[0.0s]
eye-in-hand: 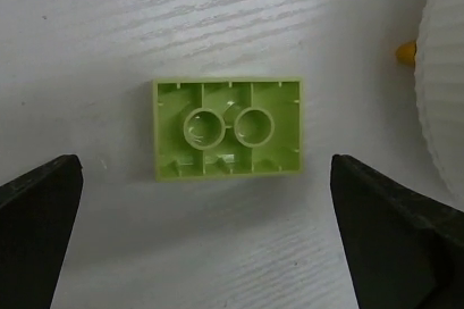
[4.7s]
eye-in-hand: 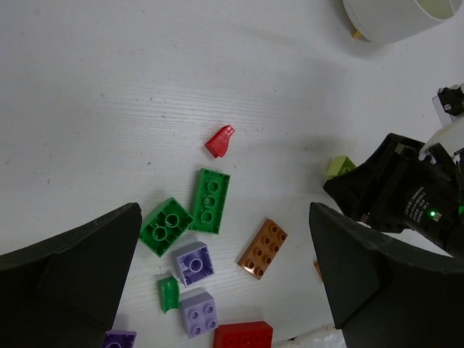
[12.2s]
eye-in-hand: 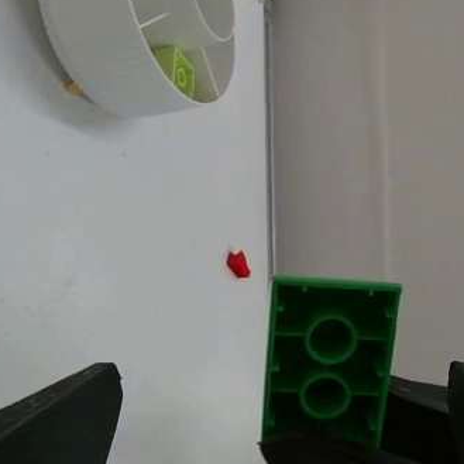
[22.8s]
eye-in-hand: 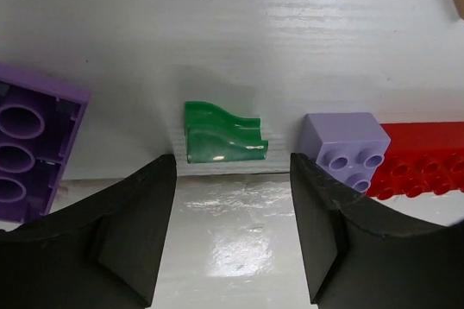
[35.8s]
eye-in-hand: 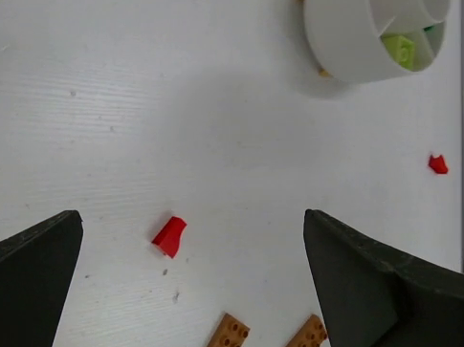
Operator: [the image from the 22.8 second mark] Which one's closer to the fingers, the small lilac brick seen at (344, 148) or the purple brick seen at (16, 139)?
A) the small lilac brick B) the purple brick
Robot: A
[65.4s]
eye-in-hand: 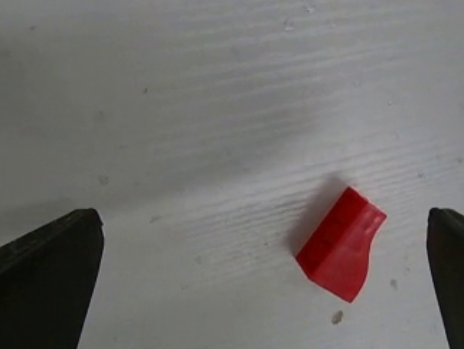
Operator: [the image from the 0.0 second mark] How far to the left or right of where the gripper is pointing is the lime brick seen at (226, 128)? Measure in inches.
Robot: right 0.3 inches
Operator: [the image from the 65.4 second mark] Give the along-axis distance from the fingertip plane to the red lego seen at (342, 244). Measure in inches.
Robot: 0.5 inches
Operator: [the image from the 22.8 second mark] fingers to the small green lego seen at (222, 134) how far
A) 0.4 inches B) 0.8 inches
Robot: B
